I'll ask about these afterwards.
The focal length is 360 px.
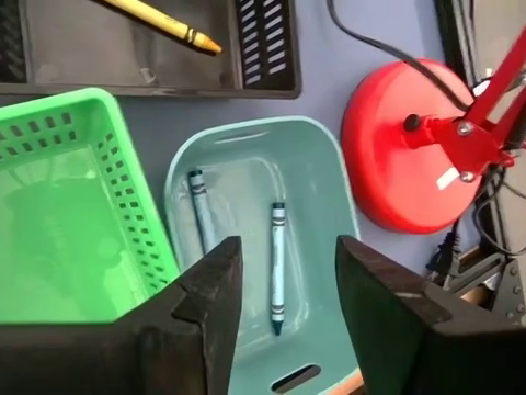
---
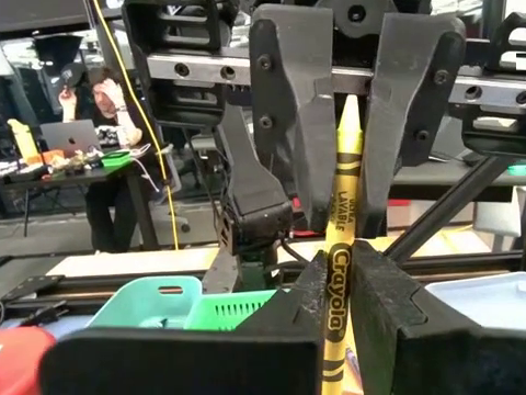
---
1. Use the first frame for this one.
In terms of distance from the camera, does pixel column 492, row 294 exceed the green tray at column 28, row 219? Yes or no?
Yes
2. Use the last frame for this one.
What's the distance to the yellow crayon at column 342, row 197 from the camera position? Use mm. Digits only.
91
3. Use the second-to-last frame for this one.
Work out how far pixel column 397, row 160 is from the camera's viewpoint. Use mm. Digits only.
277
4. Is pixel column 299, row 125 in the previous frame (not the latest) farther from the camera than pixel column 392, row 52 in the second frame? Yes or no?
Yes
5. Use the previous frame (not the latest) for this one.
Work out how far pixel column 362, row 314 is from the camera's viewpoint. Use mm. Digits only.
86
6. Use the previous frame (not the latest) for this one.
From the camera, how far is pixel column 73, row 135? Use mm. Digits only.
186
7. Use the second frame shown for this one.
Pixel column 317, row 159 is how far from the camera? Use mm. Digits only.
93
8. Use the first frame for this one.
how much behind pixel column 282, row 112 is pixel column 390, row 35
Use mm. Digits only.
48
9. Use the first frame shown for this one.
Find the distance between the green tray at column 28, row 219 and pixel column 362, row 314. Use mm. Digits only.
182
